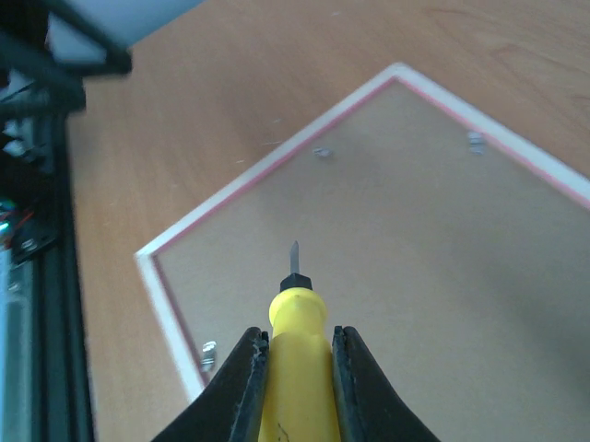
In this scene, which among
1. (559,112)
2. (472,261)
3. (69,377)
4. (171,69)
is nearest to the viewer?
(472,261)

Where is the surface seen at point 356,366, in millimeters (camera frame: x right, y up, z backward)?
(12, -28, -69)

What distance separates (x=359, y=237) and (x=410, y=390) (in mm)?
124

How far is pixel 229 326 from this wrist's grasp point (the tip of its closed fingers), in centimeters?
23.1

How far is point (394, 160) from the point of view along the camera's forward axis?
13.25 inches

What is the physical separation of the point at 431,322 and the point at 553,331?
2.98 inches

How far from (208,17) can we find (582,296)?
0.601 meters

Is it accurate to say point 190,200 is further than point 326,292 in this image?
Yes

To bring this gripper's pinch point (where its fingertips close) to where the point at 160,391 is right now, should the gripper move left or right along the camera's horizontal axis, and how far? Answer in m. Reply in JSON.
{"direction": "left", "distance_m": 0.115}

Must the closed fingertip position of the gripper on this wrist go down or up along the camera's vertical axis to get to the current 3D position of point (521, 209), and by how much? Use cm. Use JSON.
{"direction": "up", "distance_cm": 4.0}

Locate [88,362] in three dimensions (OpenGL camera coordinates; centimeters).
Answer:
(-19.6, -13.7, -34.1)

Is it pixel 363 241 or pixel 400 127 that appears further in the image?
pixel 400 127

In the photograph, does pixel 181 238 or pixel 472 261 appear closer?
pixel 472 261

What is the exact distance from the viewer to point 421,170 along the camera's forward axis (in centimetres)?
32.2

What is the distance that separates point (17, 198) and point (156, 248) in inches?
8.52

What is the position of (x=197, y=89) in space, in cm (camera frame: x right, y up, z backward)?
(-13.2, 17.6, -48.8)

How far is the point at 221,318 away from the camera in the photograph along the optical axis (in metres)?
0.317

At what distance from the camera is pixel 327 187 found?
346 millimetres

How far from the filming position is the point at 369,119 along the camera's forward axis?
14.55 inches

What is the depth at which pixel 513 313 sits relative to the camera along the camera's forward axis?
248mm

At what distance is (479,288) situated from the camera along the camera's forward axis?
0.262m

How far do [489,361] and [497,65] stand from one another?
0.279 metres

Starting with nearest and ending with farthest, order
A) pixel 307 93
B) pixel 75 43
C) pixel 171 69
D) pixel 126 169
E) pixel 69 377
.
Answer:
pixel 69 377
pixel 307 93
pixel 126 169
pixel 171 69
pixel 75 43

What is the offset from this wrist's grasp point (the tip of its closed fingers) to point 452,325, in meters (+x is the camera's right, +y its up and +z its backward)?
(0.111, -0.044, -0.161)

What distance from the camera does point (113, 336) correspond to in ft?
1.130

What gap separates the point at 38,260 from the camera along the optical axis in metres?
0.425

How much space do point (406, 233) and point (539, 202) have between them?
0.339 feet
